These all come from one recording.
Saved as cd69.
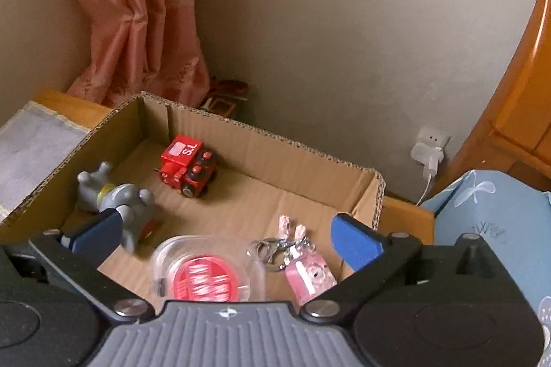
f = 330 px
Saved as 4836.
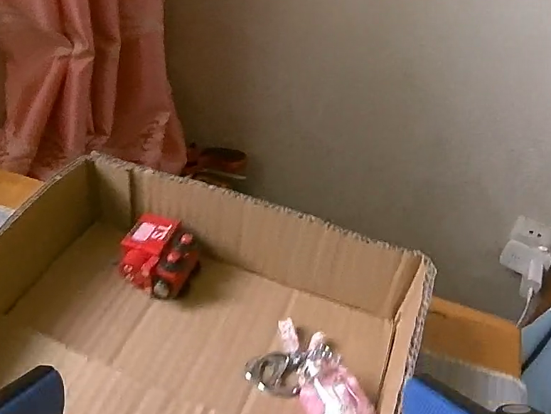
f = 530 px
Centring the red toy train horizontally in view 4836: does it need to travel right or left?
right

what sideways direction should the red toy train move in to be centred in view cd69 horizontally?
right

